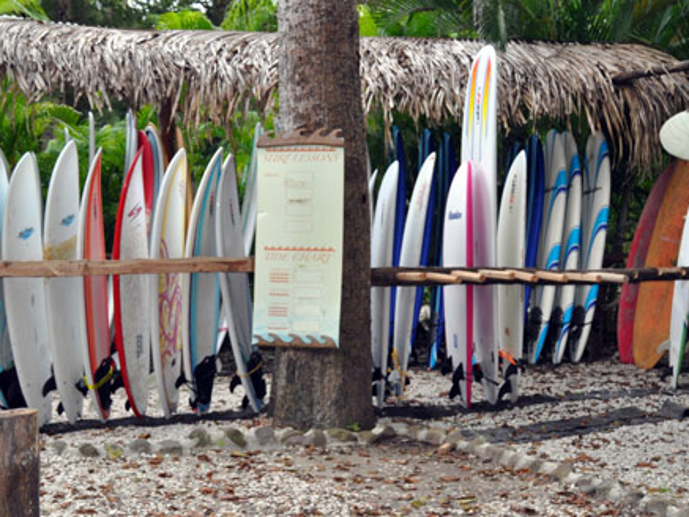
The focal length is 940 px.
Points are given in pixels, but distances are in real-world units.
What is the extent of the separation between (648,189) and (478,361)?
349 centimetres

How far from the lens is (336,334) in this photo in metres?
4.14

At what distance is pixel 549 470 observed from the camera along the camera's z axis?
12.3 ft

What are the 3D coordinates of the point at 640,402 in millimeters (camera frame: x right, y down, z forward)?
(1684, 820, 5379)

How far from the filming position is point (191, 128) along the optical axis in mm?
6628

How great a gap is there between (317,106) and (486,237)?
1277 mm

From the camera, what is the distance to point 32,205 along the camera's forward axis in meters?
4.55

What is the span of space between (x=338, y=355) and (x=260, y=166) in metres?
0.93

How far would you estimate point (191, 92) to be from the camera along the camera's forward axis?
5.97 m

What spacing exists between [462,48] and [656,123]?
1.43 meters

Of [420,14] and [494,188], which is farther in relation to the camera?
[420,14]

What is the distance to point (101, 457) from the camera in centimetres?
398

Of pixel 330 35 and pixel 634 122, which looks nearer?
pixel 330 35

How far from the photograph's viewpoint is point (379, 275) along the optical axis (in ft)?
15.0

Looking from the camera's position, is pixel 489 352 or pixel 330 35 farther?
pixel 489 352

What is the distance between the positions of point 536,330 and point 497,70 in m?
1.97

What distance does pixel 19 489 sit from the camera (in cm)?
244

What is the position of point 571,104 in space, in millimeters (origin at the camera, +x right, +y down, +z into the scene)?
(1485, -1006, 6177)

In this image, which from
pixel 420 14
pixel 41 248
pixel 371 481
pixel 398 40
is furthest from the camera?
pixel 420 14

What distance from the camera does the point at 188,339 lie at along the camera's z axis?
15.6 feet

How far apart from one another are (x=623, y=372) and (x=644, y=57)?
2174mm

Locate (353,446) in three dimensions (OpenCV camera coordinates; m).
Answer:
(0.04, 0.83, 4.12)

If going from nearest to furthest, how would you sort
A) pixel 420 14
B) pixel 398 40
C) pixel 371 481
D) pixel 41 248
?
pixel 371 481 < pixel 41 248 < pixel 398 40 < pixel 420 14
